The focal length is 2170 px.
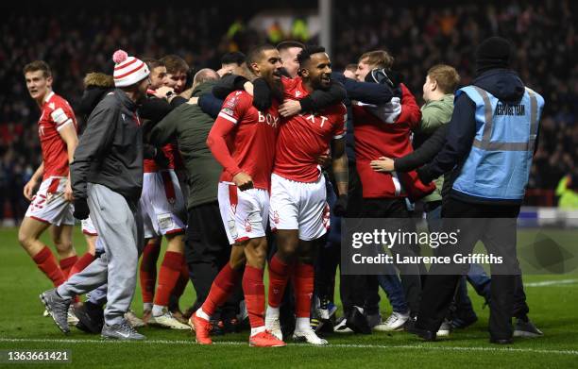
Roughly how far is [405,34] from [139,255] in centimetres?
5556

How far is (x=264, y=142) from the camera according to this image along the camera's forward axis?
16.4 metres

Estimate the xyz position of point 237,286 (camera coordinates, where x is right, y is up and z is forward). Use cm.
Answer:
(-42, -84, 1787)

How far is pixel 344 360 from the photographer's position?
48.1 ft

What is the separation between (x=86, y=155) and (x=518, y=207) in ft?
11.2

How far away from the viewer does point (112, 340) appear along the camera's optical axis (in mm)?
17062

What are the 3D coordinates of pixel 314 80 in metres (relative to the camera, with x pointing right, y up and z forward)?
(0.19, 0.80, 16.61)

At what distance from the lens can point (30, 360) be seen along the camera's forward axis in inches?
587

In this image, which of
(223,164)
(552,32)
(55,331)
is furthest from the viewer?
(552,32)

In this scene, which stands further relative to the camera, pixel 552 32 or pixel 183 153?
pixel 552 32

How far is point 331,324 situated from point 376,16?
58.9 metres

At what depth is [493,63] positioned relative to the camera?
1692 centimetres

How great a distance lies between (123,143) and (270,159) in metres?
1.42

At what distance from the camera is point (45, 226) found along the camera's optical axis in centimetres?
2194

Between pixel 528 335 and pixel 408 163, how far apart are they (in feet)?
5.71

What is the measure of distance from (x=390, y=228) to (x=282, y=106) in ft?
8.45

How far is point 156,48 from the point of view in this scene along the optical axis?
74625mm

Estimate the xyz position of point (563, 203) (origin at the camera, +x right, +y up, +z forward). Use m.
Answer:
(6.89, -0.47, 54.37)

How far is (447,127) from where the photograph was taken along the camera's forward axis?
57.5 ft

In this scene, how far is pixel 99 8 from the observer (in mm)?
78875

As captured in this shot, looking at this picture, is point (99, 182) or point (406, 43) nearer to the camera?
point (99, 182)

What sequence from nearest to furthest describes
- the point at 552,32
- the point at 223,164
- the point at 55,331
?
1. the point at 223,164
2. the point at 55,331
3. the point at 552,32
